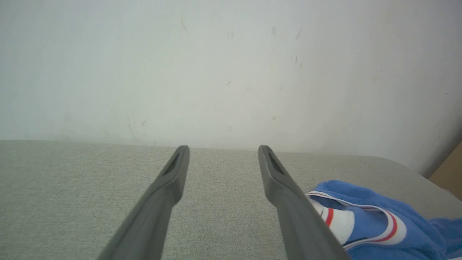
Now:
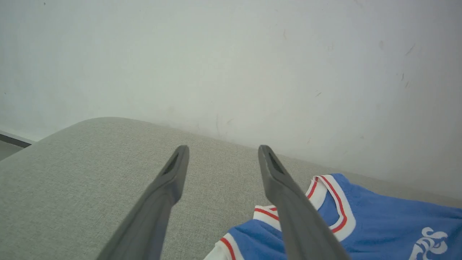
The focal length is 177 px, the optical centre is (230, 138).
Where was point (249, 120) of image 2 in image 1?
[166, 117]
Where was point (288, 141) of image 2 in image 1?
[211, 132]
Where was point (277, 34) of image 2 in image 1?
[174, 22]
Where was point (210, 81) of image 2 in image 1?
[110, 79]
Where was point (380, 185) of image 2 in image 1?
[292, 157]
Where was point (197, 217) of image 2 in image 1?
[89, 244]
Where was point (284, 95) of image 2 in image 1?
[197, 87]
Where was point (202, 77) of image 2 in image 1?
[97, 75]
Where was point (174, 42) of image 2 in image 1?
[51, 36]
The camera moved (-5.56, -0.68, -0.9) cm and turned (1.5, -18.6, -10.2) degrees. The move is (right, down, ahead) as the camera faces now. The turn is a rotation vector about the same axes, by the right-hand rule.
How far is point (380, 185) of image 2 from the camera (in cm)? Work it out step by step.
Same point in image 1: (292, 157)
Lens distortion: too large to triangulate
Depth: about 35.3 cm
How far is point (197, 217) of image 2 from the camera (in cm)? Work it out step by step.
Same point in image 1: (89, 244)
Lens distortion: too large to triangulate
Depth: about 20.9 cm
